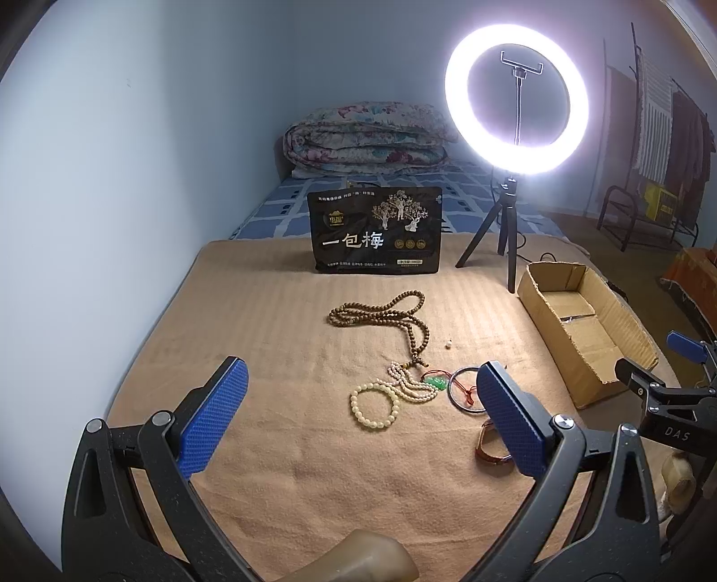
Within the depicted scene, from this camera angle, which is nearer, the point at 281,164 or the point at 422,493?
the point at 422,493

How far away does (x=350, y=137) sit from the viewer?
1.029 metres

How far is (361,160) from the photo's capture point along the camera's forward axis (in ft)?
3.575

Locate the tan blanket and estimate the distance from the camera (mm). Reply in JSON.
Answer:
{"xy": [278, 340], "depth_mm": 382}

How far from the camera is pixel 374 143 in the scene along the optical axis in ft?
3.429

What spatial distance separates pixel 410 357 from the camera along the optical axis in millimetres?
356

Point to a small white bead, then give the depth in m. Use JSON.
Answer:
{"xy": [447, 345], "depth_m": 0.363}

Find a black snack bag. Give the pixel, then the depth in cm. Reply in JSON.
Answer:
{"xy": [377, 231], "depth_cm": 49.0}

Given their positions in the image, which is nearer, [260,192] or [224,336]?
[224,336]

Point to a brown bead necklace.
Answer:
(386, 314)

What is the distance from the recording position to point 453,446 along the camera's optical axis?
247 mm

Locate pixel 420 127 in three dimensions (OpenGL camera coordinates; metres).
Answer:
(0.248, 0.631, -0.979)

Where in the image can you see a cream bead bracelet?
(374, 405)

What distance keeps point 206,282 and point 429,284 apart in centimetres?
43.6

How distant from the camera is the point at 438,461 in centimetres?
23.4

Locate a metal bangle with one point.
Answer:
(462, 387)

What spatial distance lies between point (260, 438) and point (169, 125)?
588 millimetres

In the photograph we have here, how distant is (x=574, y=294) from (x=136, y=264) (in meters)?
0.816

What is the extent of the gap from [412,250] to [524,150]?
0.897 ft

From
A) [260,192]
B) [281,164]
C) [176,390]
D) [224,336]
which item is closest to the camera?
[176,390]

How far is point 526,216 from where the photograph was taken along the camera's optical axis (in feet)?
2.535

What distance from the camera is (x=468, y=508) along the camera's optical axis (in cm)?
18.6

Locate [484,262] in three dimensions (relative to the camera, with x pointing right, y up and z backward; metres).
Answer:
(0.262, 0.042, -0.537)
